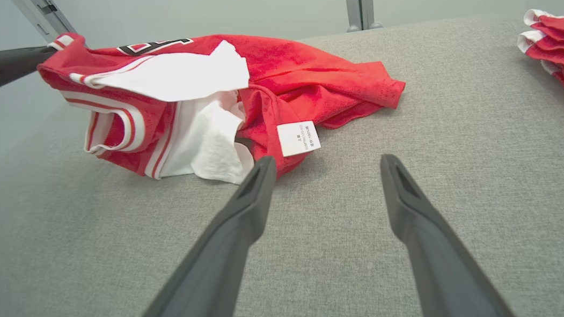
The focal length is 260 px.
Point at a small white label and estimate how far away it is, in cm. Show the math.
Location: (298, 135)
Edge pixels: (279, 141), (316, 133)
Size in pixels = sqrt((316 - 279)**2 + (141 - 133)**2) = 38 px
Actual size ~ 3.1 cm
Depth = focal length * actual size / size in pixels = 260 * 3.1 / 38 = 21.2 cm
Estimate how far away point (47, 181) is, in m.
0.324
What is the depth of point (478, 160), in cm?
21.6
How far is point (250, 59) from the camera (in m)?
0.297
